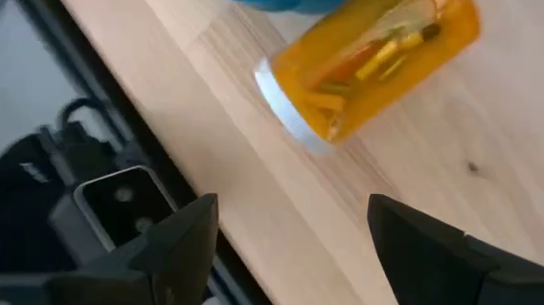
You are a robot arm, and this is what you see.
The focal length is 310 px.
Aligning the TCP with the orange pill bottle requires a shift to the right.
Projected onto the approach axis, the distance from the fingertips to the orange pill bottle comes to 1.4 cm.
